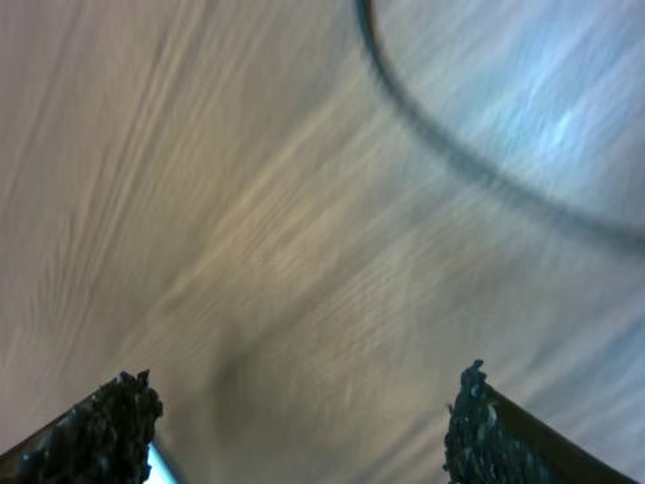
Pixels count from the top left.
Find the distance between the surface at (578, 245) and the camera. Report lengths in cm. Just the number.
18.5
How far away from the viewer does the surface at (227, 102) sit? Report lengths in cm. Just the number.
26.6
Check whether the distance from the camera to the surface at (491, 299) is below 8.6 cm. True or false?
False
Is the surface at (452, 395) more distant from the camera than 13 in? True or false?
False
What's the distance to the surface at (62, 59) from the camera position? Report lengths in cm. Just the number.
34.7
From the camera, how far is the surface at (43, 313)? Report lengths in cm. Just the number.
43.4
